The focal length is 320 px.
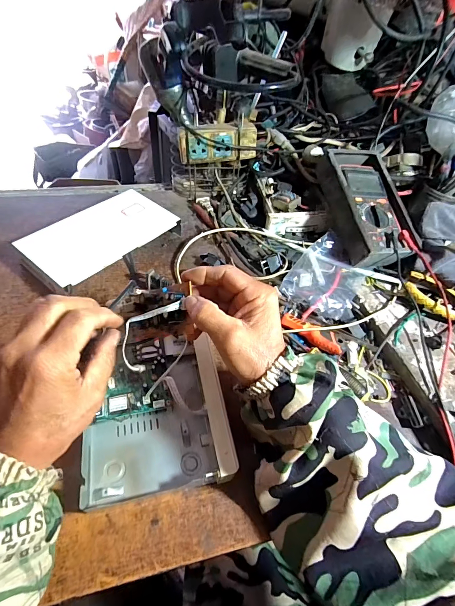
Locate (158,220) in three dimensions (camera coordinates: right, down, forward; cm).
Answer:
(-11.5, -13.8, 53.2)

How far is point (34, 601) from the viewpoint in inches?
9.43

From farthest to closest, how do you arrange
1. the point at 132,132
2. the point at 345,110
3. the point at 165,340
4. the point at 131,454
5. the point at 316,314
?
1. the point at 132,132
2. the point at 345,110
3. the point at 316,314
4. the point at 165,340
5. the point at 131,454

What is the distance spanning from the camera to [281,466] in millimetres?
268

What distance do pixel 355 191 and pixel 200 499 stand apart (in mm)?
503

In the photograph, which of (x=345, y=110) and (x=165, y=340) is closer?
(x=165, y=340)

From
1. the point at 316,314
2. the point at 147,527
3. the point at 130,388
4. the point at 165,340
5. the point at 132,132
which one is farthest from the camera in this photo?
the point at 132,132

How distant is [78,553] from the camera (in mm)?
283

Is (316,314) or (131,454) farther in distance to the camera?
(316,314)

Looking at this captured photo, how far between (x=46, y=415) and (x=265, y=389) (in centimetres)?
17.1

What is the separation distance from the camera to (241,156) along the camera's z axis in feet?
1.876

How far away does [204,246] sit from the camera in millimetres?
561

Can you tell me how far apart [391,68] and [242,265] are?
2.197 ft

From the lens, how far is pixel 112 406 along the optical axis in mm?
358

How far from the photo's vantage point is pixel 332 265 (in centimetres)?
52.8

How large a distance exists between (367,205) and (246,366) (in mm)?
397

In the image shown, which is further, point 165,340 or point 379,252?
point 379,252

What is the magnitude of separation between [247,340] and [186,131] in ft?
1.356

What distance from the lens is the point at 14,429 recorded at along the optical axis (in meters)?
0.228

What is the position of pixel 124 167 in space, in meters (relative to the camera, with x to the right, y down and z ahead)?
(-0.570, -0.747, 1.751)

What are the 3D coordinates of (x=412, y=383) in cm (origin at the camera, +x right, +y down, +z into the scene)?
(23.5, 10.2, 40.4)

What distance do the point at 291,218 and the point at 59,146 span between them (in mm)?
2052

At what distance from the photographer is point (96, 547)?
287 millimetres
